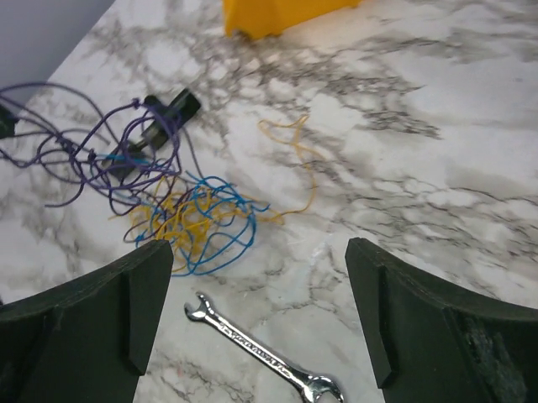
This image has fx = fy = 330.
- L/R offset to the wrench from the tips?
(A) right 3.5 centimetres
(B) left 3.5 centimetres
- A
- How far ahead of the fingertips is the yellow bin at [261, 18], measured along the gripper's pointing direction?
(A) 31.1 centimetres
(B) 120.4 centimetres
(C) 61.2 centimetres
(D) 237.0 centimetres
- A
